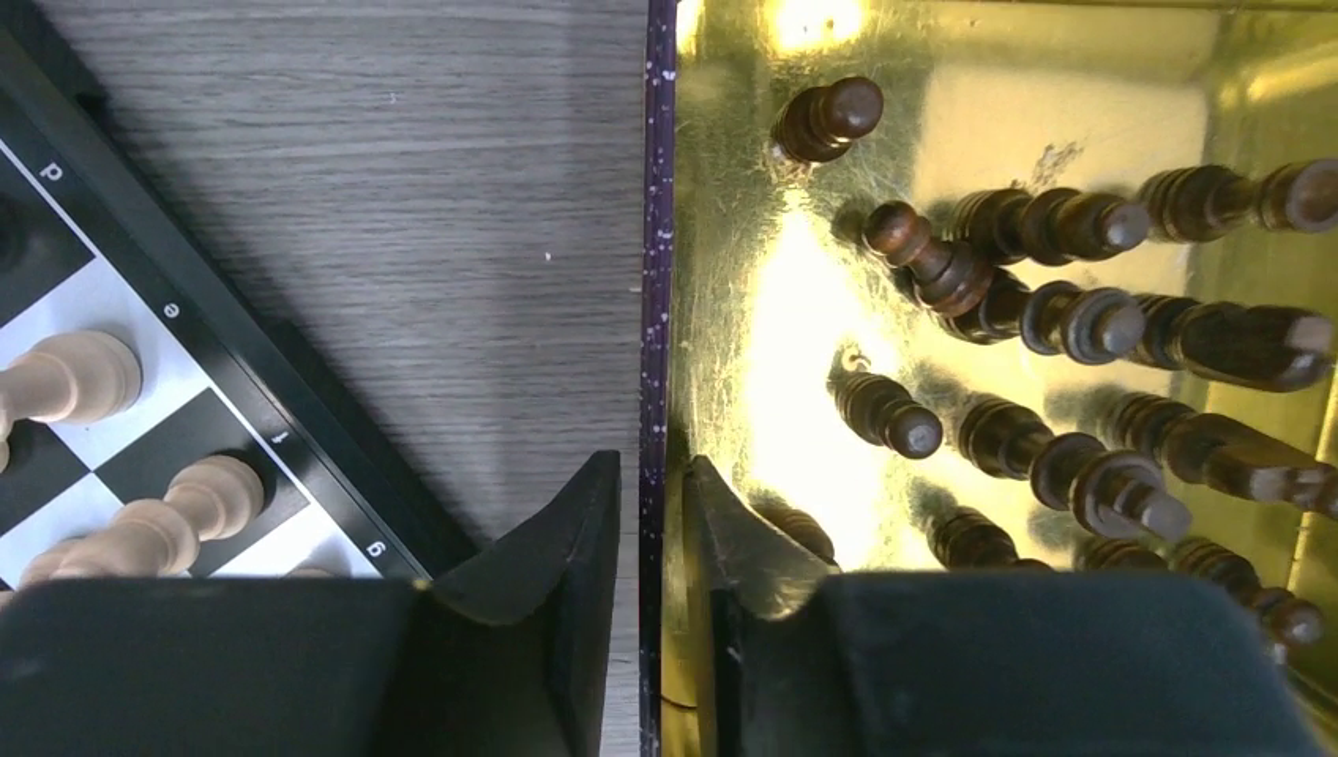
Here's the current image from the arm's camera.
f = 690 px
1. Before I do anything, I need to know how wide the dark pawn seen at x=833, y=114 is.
1.3 centimeters.
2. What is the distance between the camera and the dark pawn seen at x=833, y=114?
11.9 centimeters.
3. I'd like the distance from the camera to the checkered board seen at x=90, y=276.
13.2 centimeters.
